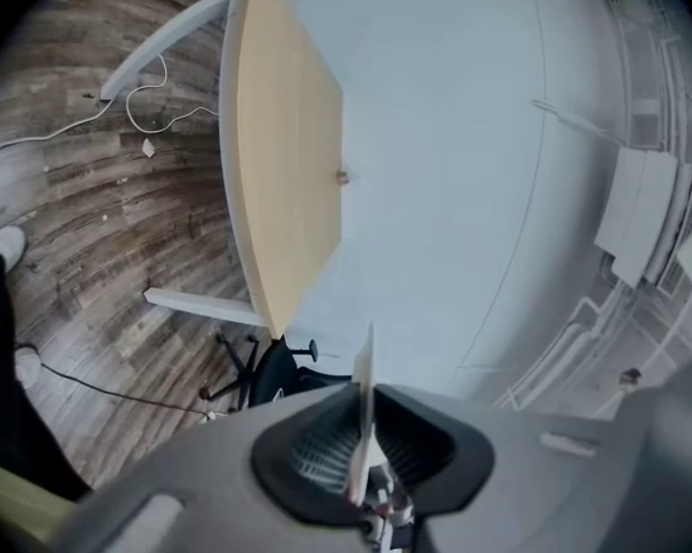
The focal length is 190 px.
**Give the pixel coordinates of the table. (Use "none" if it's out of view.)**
(280, 135)

